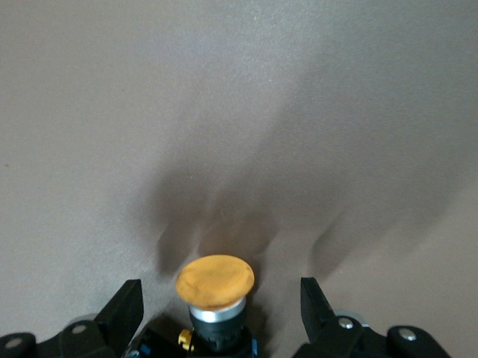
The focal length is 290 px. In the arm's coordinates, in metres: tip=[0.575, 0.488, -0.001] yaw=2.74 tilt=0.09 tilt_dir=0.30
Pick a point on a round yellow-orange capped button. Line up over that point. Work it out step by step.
Round yellow-orange capped button: pixel (215, 283)
Spot straight below the gripper: (221, 285)
Offset right in the picture ≈ 0.001 m
Offset up in the picture ≈ 0.016 m
Picture right, in the arm's axes = (cos(yaw), sin(yaw)) = (cos(2.74), sin(2.74)) = (-0.920, 0.391)
Picture up, in the arm's axes = (-sin(yaw), cos(yaw)) = (-0.391, -0.920)
Move = offset right * picture right + offset up * picture up = 0.001 * (-0.920, 0.391) + 0.016 * (-0.391, -0.920) = (-0.007, -0.014) m
New position = tip + move = (0.575, 0.488) + (-0.007, -0.014) = (0.568, 0.474) m
Distance to move = sqrt((-0.007)^2 + (-0.014)^2) = 0.016 m
Lined up already (within 0.02 m)? 0.016 < 0.02, so yes
